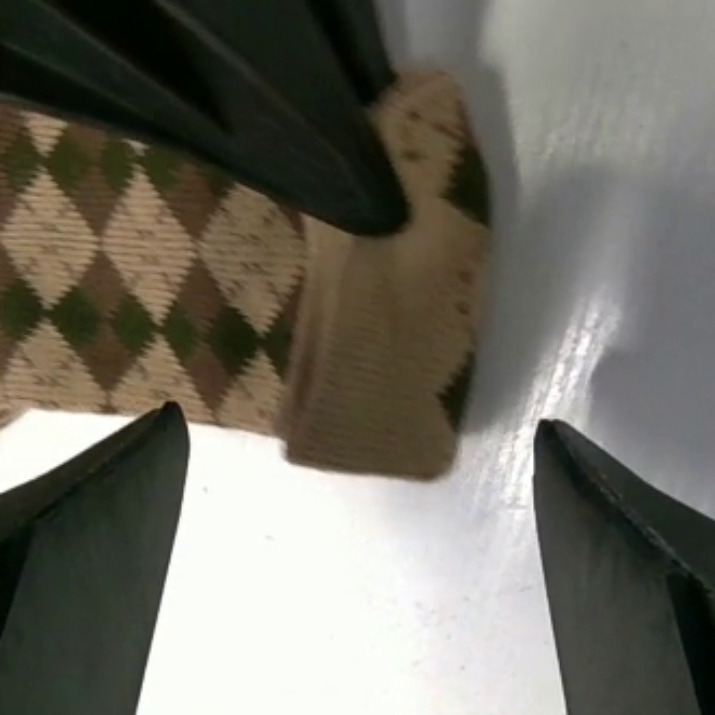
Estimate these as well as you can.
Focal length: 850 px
How far must you still advance to be level with the tan argyle sock seen at <115, 275> (cm)? Use a full sentence.
=> In the pointing direction, the distance still to close between the jaws and the tan argyle sock seen at <115, 275> is 5.4 centimeters.
The tan argyle sock seen at <115, 275>, relative to the gripper: left side or right side? Use a full sentence.
=> With respect to the fingers, the tan argyle sock seen at <115, 275> is located on the left.
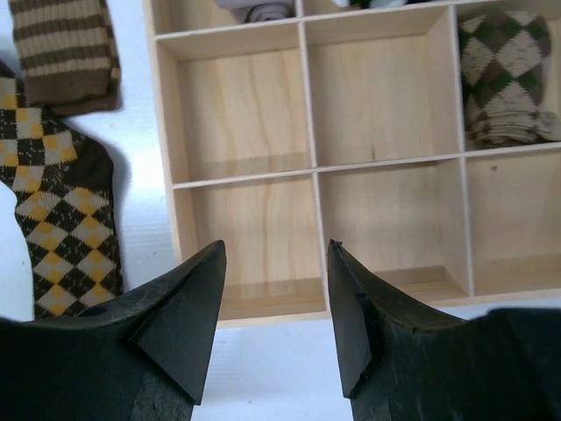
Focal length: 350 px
How far must you still advance to be level with the argyle sock seen at <57, 171> (cm)? Use a full sentence.
=> In the pointing direction, the distance still to close between the jaws and the argyle sock seen at <57, 171> is 13.2 centimeters.
The argyle sock seen at <57, 171>, relative to the gripper: left side or right side? Use a full sentence.
=> With respect to the fingers, the argyle sock seen at <57, 171> is located on the left.
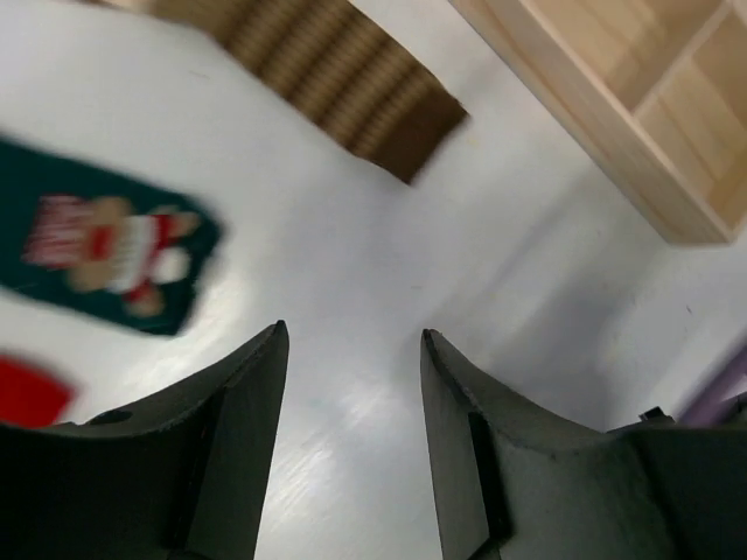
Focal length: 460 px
How far must you still advance to be level with the wooden tray seen at <642, 78> (cm)? Use a full sentence.
=> In the pointing direction, the distance still to close between the jaws and the wooden tray seen at <642, 78> is 24.1 centimeters.
The wooden tray seen at <642, 78>, relative to the gripper: left side or right side? Use a full sentence.
=> With respect to the fingers, the wooden tray seen at <642, 78> is located on the right.
